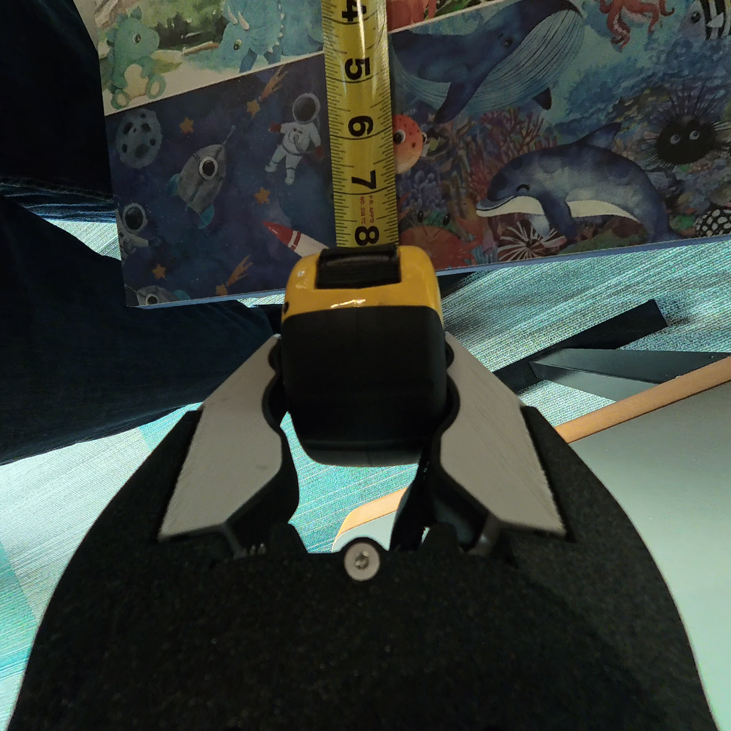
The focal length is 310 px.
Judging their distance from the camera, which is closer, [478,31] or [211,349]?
[478,31]

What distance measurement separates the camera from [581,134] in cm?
12.9

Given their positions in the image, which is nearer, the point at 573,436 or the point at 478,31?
the point at 478,31

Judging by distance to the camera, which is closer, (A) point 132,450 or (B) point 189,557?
(B) point 189,557

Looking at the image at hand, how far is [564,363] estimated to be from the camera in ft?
2.055

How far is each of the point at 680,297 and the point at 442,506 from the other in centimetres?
103.5

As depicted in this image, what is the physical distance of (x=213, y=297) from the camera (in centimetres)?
17.2

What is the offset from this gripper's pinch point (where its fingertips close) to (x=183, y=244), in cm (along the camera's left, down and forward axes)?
(10.0, -5.2, 1.8)

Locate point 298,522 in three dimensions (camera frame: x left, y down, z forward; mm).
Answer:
(222, 521, 1020)

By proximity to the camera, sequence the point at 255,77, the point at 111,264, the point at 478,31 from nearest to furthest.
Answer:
the point at 478,31, the point at 255,77, the point at 111,264

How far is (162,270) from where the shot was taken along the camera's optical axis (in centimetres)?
17.4

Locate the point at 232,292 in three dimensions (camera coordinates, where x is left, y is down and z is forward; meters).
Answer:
(0.072, -0.039, 0.167)

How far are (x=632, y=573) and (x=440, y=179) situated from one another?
0.151 meters

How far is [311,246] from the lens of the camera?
0.512 feet

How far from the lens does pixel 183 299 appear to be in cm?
17.3

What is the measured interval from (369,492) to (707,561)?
861mm

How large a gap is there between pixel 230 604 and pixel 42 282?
32.1 centimetres

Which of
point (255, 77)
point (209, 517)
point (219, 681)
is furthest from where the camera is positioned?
point (255, 77)

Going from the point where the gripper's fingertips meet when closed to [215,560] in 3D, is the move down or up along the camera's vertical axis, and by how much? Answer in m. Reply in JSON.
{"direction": "down", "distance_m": 0.051}

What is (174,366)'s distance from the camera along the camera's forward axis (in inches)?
13.81

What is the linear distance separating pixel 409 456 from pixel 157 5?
26.3 centimetres

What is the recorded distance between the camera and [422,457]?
95 mm

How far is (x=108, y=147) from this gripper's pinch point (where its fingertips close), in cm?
18.4

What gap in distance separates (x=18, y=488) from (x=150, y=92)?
1.868 metres

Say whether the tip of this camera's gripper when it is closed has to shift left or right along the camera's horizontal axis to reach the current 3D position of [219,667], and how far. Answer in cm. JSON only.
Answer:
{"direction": "left", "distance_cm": 1.9}

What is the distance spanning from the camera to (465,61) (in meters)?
0.135

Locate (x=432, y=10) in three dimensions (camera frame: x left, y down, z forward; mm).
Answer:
(-30, -158, 136)
